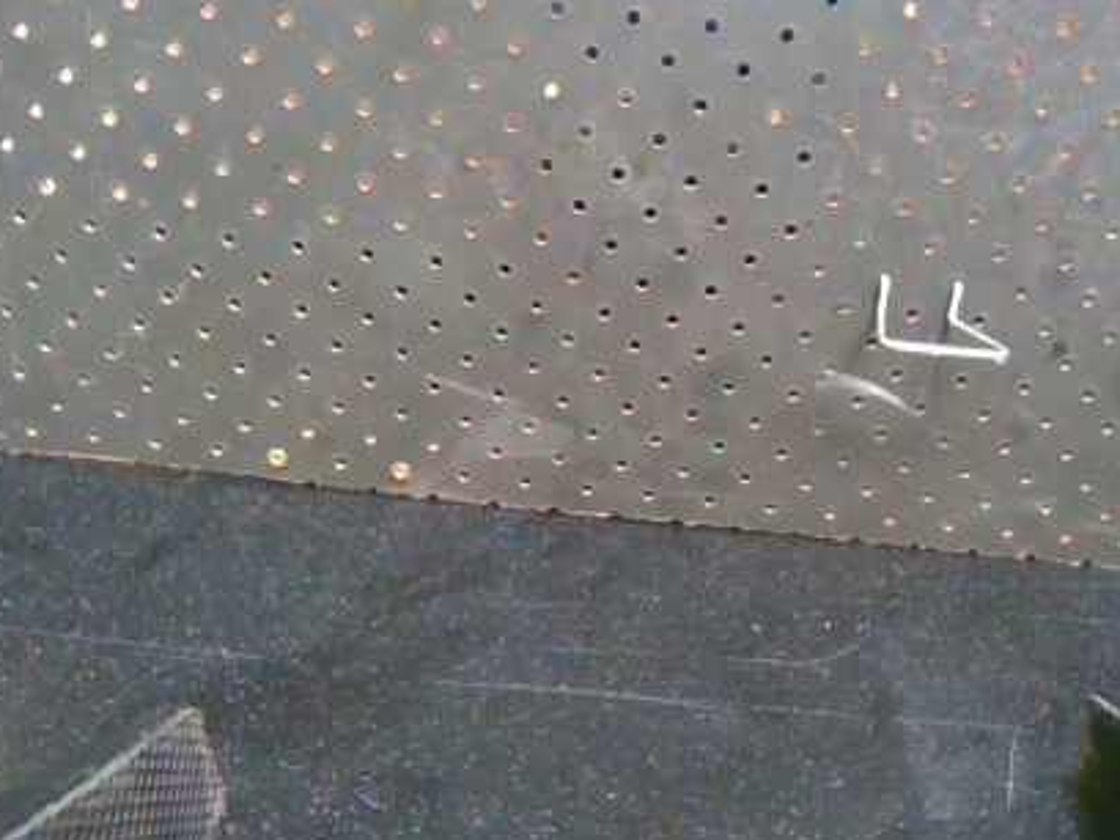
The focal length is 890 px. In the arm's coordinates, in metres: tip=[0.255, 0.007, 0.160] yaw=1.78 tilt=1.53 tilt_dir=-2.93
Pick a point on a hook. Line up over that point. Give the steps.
Hook: pixel (997, 350)
Going straight down, the gripper lands: below the picture
Error right in the picture ≈ 0.122 m
Error up in the picture ≈ 0.230 m
Picture right, in the arm's axes = (cos(yaw), sin(yaw)) = (cos(1.78), sin(1.78)) = (-0.208, 0.978)
Picture up, in the arm's axes = (-sin(yaw), cos(yaw)) = (-0.978, -0.208)
Move = error right · picture right + error up · picture up = 0.122 · (-0.208, 0.978) + 0.230 · (-0.978, -0.208) = (-0.250, 0.071) m
Goal = tip + move = (0.255, 0.007) + (-0.250, 0.071) = (0.005, 0.078) m
Length of the move = √((-0.250)² + 0.071²) = 0.260 m
Lined up before moving (within 0.02 m)? 0.260 ≥ 0.02, so no
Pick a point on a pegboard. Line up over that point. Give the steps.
Pegboard: pixel (399, 212)
Going straight down, the gripper lands: below the picture
Error right in the picture ≈ -0.097 m
Error up in the picture ≈ 0.248 m
Picture right, in the arm's axes = (cos(yaw), sin(yaw)) = (cos(1.78), sin(1.78)) = (-0.208, 0.978)
Picture up, in the arm's axes = (-sin(yaw), cos(yaw)) = (-0.978, -0.208)
Move = error right · picture right + error up · picture up = -0.097 · (-0.208, 0.978) + 0.248 · (-0.978, -0.208) = (-0.222, -0.146) m
Goal = tip + move = (0.255, 0.007) + (-0.222, -0.146) = (0.033, -0.139) m
Length of the move = √((-0.222)² + (-0.146)²) = 0.266 m
Lined up before moving (within 0.02 m)? 0.266 ≥ 0.02, so no
